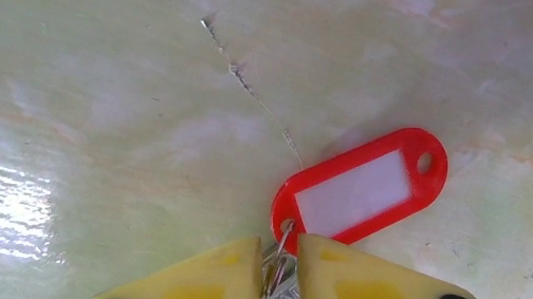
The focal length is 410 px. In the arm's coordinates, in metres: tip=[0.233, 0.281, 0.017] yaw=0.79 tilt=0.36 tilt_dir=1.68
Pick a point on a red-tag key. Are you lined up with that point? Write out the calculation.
Red-tag key: at (360, 187)
Where the gripper would land: (275, 244)
Error right in the image ≈ 0.022 m
Error up in the image ≈ 0.012 m
Image right, in the arm's axes = (cos(yaw), sin(yaw)) = (cos(0.79), sin(0.79)) = (0.704, 0.710)
Image up, in the arm's axes = (-sin(yaw), cos(yaw)) = (-0.710, 0.704)
Move = error right * image right + error up * image up = 0.022 * (0.704, 0.710) + 0.012 * (-0.710, 0.704) = (0.007, 0.024) m
Target = tip + move = (0.233, 0.281) + (0.007, 0.024) = (0.240, 0.305) m
Length of the move = sqrt(0.007^2 + 0.024^2) = 0.025 m
Lined up (within 0.02 m)? 0.025 >= 0.02, so no
